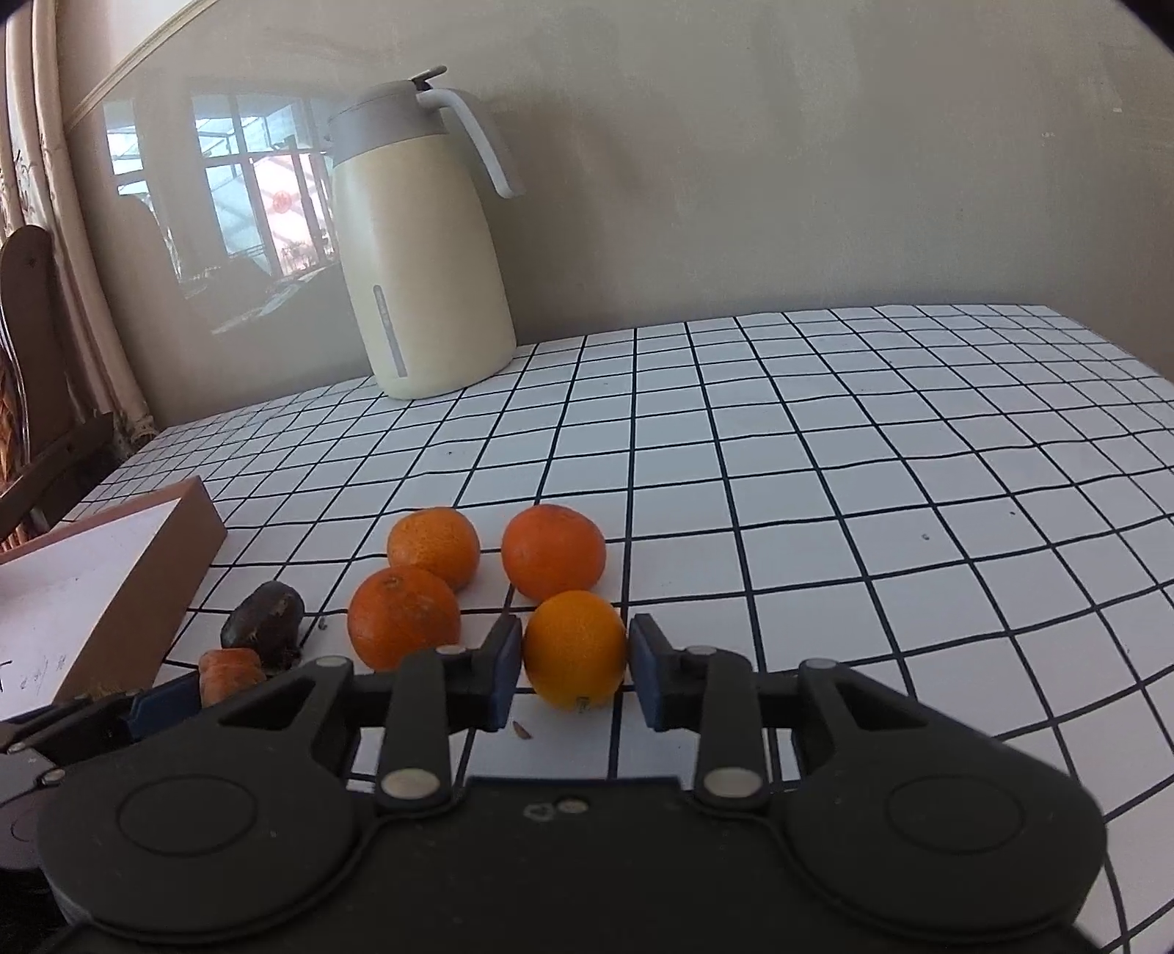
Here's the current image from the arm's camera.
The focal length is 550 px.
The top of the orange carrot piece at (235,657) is 3.1 centimeters above the table.
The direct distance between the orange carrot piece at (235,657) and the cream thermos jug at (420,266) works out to 32.3 centimeters.
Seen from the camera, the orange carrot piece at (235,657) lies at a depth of 17.1 centimeters.
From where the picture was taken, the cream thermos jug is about 38.7 centimeters away.
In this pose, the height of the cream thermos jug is 25.0 centimeters.
